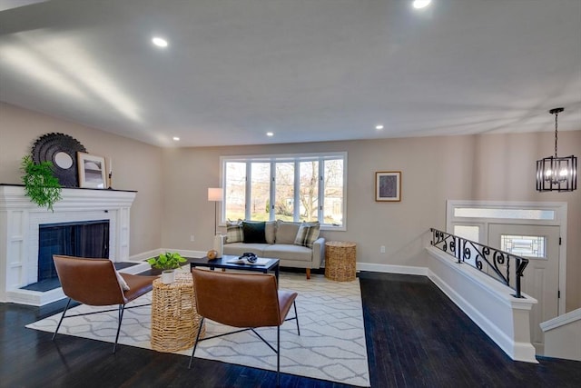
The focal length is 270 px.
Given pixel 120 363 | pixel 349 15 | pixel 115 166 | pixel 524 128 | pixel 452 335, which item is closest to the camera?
pixel 349 15

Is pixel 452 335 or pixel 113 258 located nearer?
pixel 452 335

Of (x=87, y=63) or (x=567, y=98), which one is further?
(x=567, y=98)

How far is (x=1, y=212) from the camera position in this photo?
329 cm

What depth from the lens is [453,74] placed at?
2.46 metres

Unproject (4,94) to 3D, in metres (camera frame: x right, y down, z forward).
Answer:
(-3.34, -1.16, 3.15)

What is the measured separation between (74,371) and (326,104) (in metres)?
3.43

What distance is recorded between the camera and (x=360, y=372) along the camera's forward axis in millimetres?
2039

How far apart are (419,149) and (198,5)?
4340mm

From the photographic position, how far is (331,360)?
219 centimetres

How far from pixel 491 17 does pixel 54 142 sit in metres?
5.21

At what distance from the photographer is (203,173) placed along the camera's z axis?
19.4ft

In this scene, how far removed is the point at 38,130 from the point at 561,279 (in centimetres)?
804

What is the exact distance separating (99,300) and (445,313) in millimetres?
3592

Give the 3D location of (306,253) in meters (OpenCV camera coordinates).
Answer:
(0.26, 0.97, 4.41)

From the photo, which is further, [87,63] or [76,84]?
[76,84]

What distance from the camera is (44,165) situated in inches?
138

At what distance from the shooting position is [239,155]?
18.7 feet

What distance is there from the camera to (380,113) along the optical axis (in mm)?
3576

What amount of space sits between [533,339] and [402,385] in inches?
143

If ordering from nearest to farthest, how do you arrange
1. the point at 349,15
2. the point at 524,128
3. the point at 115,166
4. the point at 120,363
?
the point at 349,15 → the point at 120,363 → the point at 524,128 → the point at 115,166

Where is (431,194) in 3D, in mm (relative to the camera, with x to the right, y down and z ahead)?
(2518, 16, 4805)

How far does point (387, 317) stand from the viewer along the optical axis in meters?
3.03
